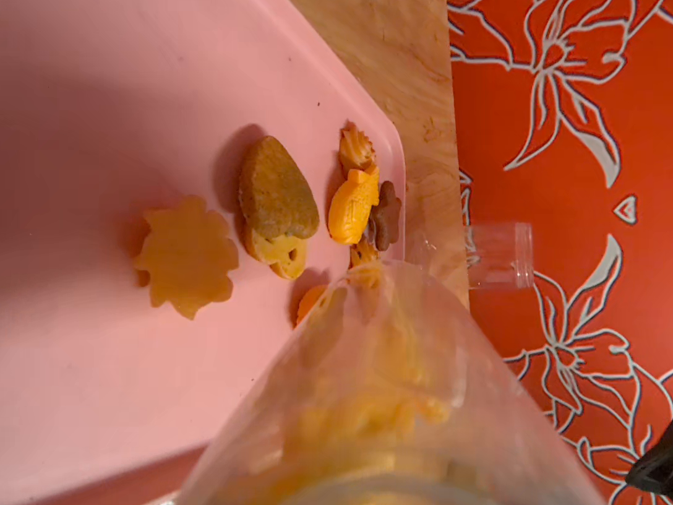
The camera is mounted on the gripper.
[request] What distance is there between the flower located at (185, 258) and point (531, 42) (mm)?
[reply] 691 mm
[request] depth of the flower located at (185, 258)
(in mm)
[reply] 163 mm
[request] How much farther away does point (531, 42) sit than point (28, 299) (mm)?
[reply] 514 mm
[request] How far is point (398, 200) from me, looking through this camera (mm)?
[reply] 347 mm
